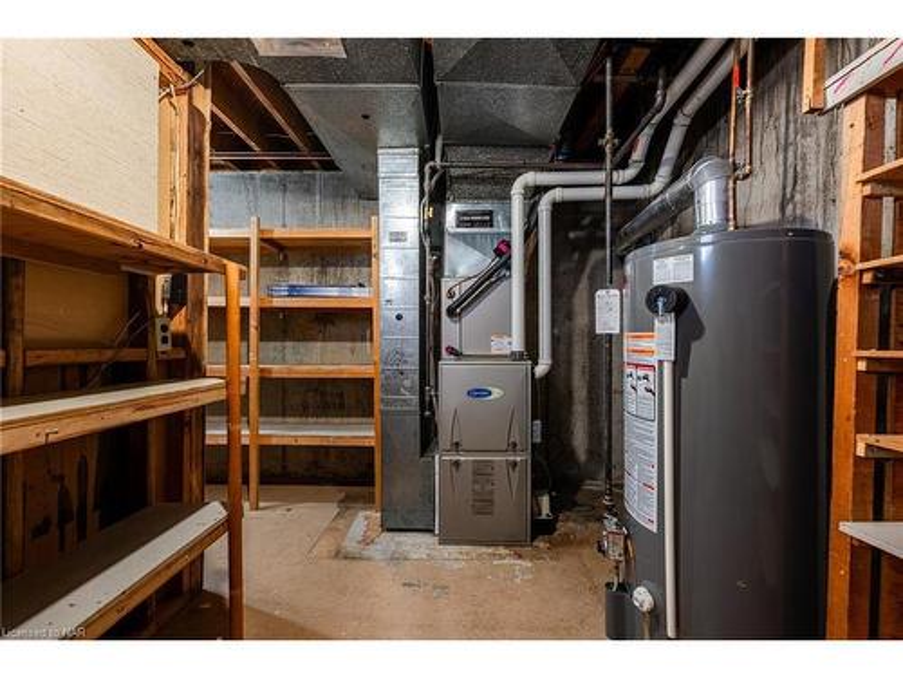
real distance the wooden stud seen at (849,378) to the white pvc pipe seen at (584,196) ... 1.4 m
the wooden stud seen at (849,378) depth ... 1.2 m
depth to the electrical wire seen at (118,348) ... 1.6 m
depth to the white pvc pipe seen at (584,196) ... 2.3 m
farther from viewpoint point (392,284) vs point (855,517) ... point (392,284)
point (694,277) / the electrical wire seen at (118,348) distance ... 1.7 m
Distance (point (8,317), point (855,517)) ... 2.1 m
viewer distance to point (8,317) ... 1.3 m
